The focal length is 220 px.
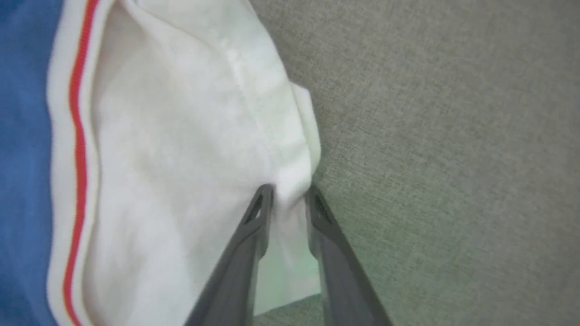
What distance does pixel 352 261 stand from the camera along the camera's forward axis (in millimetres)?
62

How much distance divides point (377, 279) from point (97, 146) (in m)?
0.133

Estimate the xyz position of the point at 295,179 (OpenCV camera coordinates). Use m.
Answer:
(0.003, 0.007, 0.091)

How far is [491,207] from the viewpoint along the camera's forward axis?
3.95 inches

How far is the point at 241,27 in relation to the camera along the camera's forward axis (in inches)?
3.33

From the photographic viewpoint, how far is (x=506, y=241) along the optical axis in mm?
102

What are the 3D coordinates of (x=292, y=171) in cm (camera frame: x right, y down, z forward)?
(0.2, 0.3, 9.1)

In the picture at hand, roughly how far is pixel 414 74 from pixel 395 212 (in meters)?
0.061

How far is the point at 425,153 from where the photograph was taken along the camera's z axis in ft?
0.319

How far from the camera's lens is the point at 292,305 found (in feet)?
0.333

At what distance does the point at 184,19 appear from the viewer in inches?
3.30

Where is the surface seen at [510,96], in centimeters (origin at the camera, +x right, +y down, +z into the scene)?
(10.3, -3.1, 9.8)

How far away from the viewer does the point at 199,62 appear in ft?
0.286

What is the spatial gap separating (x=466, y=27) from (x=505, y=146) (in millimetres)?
57

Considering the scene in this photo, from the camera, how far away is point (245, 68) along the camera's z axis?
86mm

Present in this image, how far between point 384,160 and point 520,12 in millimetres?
98

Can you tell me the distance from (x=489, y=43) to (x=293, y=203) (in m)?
0.114

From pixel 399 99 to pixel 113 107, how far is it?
0.392 feet
